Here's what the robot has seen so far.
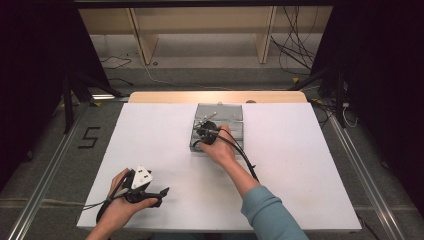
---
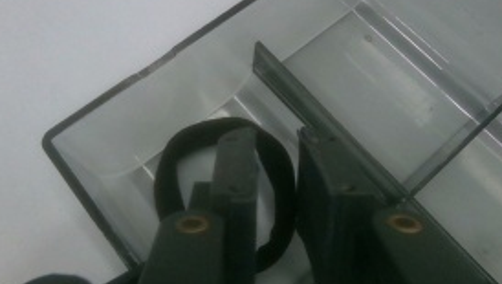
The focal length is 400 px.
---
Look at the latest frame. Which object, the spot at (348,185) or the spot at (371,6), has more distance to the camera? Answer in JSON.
{"estimate": "spot at (371,6)"}
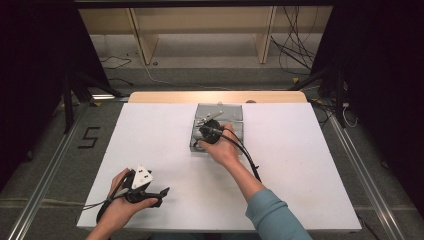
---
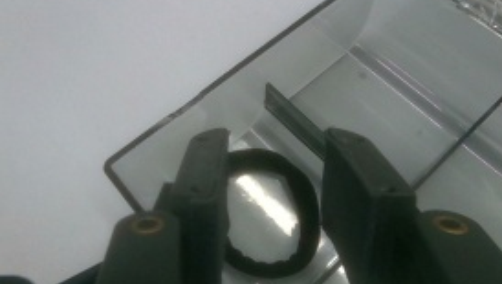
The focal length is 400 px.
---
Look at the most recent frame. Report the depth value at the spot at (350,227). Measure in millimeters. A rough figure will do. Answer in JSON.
{"estimate_mm": 82}
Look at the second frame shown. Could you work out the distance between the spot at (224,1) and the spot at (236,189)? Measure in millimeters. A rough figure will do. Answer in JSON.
{"estimate_mm": 101}
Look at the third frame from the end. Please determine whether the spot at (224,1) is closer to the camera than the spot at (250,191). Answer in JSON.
{"estimate": false}
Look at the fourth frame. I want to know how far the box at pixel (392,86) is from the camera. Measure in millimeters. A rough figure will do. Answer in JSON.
{"estimate_mm": 169}
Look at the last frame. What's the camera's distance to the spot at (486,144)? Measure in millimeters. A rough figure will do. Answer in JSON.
{"estimate_mm": 157}
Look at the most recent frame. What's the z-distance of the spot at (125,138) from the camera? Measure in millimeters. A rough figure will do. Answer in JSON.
{"estimate_mm": 164}
